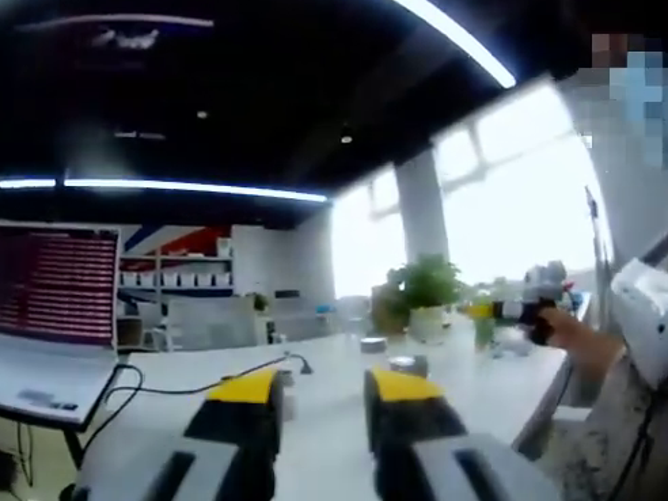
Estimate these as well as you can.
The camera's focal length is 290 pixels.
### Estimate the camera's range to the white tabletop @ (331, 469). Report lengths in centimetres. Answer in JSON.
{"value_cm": 27.5}

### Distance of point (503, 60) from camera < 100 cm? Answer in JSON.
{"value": false}

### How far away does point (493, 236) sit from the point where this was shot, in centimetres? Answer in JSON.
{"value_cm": 244.8}

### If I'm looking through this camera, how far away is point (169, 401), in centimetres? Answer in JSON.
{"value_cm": 47.7}

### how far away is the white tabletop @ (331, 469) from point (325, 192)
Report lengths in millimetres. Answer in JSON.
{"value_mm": 4707}

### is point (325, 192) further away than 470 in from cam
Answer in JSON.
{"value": false}

